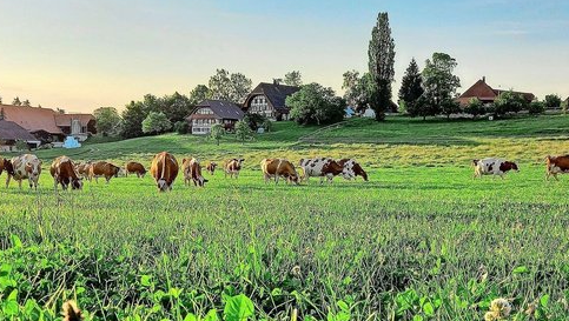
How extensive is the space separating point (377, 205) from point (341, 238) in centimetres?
642

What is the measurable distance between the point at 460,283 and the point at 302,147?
60.0 metres

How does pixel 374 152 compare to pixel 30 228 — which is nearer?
pixel 30 228

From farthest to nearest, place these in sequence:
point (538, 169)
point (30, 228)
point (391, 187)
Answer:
point (538, 169)
point (391, 187)
point (30, 228)

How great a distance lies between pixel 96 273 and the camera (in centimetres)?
516

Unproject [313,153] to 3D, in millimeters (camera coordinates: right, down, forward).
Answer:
(3103, -735, 58191)

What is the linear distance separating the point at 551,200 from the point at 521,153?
3607 centimetres

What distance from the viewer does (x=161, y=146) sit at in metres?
75.2

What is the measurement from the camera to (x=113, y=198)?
664 inches

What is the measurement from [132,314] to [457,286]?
7.72ft

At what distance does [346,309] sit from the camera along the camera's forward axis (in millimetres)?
3168

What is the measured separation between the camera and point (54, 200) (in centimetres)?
1474

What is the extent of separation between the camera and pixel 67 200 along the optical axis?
14.5m

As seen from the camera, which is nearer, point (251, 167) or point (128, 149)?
point (251, 167)

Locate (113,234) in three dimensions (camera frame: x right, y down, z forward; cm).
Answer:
(-212, 92, 687)

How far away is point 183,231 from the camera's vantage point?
7.42m

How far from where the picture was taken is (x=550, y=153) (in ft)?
152

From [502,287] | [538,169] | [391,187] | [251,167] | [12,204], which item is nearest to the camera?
[502,287]

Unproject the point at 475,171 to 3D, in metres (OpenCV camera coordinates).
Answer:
(10.93, 0.61, 31.51)

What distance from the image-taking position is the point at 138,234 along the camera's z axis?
7.07m

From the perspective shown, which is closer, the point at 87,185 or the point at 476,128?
the point at 87,185

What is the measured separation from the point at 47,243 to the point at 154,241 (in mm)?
1247

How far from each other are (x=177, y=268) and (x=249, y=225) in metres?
3.41
